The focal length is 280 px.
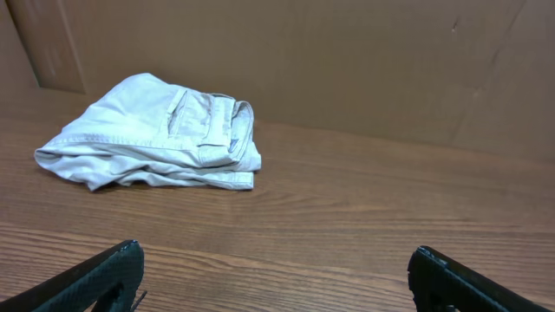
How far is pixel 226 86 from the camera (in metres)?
0.577

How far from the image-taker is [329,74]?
0.553 metres

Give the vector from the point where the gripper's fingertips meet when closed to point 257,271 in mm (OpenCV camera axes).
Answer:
(-20, 82, 188)

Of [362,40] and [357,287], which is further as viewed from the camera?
[362,40]

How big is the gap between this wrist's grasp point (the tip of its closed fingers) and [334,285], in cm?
21.7

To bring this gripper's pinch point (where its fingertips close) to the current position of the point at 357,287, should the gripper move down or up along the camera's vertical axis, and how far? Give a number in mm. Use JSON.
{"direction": "down", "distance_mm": 98}

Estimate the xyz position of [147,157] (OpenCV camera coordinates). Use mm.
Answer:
(-172, 0, 372)

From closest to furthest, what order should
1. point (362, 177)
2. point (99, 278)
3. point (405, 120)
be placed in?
point (99, 278)
point (362, 177)
point (405, 120)

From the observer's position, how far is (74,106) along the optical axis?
55.2 cm

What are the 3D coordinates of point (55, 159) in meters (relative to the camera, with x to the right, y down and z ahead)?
(-0.285, 0.003, 0.357)

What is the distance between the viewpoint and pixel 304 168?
1.533ft

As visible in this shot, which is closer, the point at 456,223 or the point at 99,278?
the point at 99,278

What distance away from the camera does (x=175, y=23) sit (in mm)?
515

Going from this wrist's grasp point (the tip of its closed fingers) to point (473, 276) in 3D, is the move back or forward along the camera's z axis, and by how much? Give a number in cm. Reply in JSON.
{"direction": "back", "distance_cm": 2.6}

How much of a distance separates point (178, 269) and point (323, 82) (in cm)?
43.1

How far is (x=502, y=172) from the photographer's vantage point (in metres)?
0.556

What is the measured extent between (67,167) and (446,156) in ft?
2.162

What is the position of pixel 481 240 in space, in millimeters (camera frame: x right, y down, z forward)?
(271, 111, 371)

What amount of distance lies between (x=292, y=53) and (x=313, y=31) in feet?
0.176

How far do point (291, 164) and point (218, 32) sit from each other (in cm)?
28.1

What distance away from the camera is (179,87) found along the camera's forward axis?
1.731 feet

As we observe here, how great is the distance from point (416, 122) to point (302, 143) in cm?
26.1

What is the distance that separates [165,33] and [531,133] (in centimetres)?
78.5

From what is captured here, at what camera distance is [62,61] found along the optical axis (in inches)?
22.48

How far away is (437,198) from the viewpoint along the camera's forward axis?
443 millimetres

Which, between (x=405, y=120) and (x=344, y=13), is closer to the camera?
(x=344, y=13)

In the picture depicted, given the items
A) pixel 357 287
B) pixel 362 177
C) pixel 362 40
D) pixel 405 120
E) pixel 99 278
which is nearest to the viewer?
pixel 99 278
